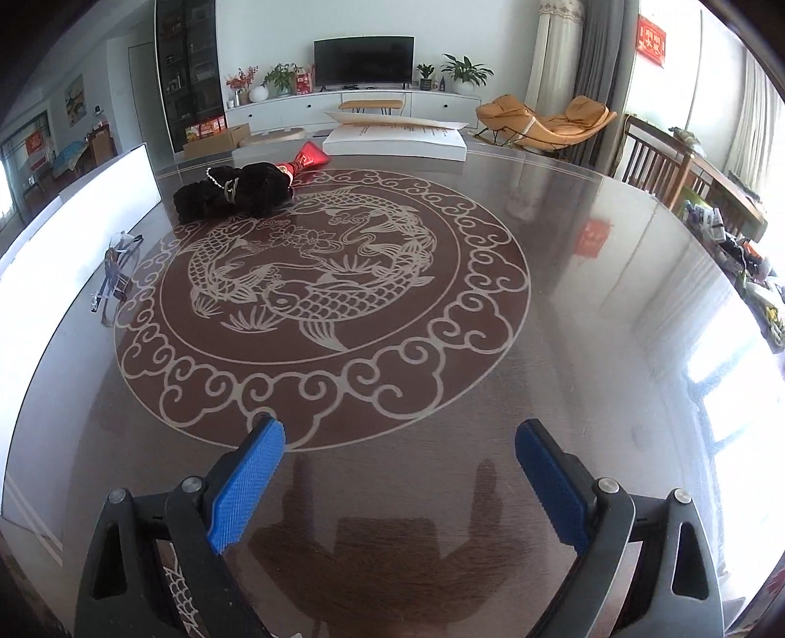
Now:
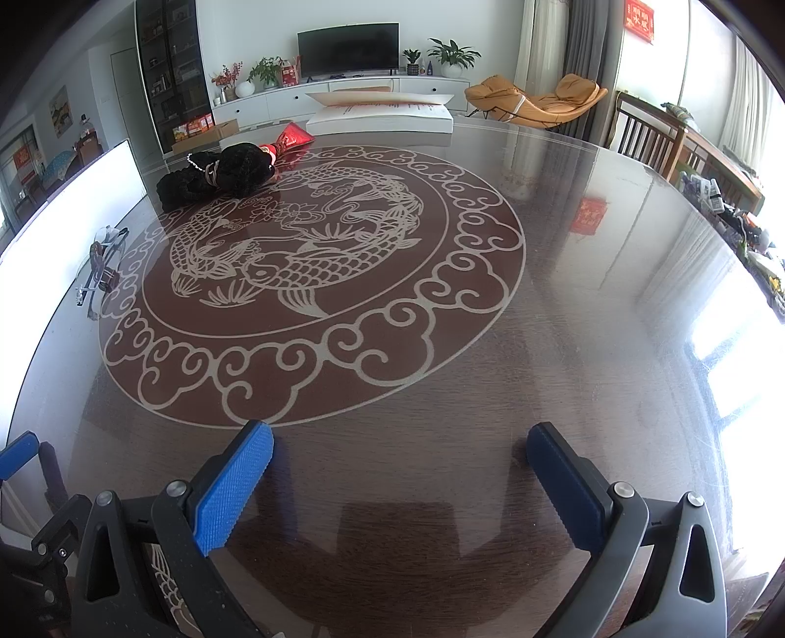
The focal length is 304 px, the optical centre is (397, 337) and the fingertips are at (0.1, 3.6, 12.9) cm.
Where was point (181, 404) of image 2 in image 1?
[205, 424]
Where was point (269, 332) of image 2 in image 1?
[291, 362]
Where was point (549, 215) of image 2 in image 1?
[552, 251]
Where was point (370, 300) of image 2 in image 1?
[386, 336]
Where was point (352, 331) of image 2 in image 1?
[370, 366]
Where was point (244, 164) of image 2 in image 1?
[263, 185]
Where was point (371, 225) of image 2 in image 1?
[387, 260]
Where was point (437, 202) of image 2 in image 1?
[450, 239]
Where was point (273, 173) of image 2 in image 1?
[291, 195]
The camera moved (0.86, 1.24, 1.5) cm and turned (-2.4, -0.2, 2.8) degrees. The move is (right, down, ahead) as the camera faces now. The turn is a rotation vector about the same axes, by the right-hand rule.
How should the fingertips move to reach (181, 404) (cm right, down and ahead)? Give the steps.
Same point in image 1: (205, 424)
Lens distortion: too large to triangulate
Depth by eye ≈ 12.1 cm
Right of the camera ≈ -10.8 cm
Down from the camera ≈ 3.3 cm
Offset = (right, down, depth) - fingertips = (-10.8, 3.3, 12.1) - (0.1, 3.6, 12.9) = (-10.9, -0.3, -0.8) cm
Would closing now pinch that exact spot? no
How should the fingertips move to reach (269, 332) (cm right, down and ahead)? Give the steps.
Same point in image 1: (291, 362)
Lens distortion: too large to triangulate
Depth by eye ≈ 14.6 cm
Right of the camera ≈ -6.6 cm
Down from the camera ≈ -0.2 cm
Offset = (right, down, depth) - fingertips = (-6.6, -0.2, 14.6) - (0.1, 3.6, 12.9) = (-6.7, -3.8, 1.7) cm
Would closing now pinch that exact spot? no
